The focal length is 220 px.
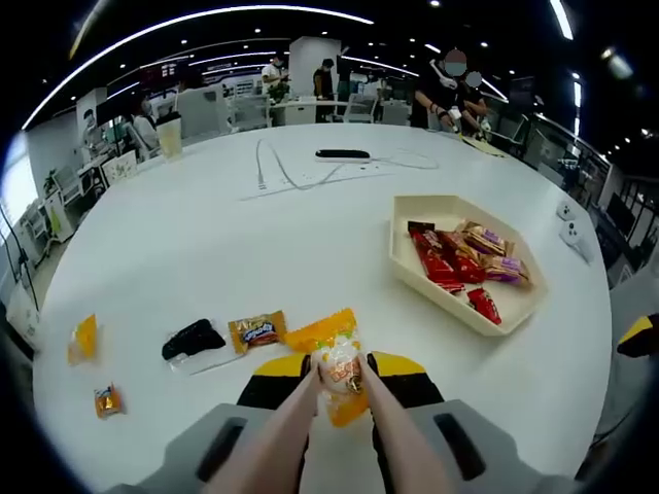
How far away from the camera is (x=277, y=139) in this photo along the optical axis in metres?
0.58

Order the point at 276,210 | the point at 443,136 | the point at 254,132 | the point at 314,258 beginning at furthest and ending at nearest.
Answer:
the point at 443,136 → the point at 254,132 → the point at 276,210 → the point at 314,258

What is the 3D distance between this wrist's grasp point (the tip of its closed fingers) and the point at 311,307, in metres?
0.05

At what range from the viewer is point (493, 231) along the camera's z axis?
0.808 ft

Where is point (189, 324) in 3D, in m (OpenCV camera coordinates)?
(-0.119, 0.059, 0.143)

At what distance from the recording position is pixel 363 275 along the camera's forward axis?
7.80 inches

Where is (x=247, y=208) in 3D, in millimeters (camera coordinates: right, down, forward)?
(-118, -60, 274)

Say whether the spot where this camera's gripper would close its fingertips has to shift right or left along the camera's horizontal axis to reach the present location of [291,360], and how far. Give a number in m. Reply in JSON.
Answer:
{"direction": "left", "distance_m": 0.018}

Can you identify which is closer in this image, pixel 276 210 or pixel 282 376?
pixel 282 376

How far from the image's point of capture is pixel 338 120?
2.54 metres

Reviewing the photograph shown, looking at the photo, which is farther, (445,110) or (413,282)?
(445,110)

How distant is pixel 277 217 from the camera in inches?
10.24

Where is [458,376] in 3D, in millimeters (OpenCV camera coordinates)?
(93, 93, 125)

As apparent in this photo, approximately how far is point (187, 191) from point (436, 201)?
405mm

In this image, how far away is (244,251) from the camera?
0.21 metres

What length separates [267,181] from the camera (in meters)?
0.34

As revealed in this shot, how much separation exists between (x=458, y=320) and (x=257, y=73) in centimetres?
528.9

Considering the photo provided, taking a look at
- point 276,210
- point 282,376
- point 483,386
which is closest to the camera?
point 282,376

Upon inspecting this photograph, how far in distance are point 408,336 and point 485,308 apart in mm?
75

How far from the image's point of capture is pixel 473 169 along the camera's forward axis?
539 mm

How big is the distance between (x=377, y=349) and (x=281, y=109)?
2.75 meters

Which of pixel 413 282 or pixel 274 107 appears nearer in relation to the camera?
pixel 413 282

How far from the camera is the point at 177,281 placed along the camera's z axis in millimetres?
173

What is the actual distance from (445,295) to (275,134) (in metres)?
0.73

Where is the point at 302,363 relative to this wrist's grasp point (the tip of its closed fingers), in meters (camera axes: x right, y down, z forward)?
(-0.013, 0.001, -0.033)

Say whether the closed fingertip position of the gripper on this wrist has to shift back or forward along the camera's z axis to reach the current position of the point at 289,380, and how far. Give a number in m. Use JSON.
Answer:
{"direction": "back", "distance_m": 0.047}

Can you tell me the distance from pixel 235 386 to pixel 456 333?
174 millimetres
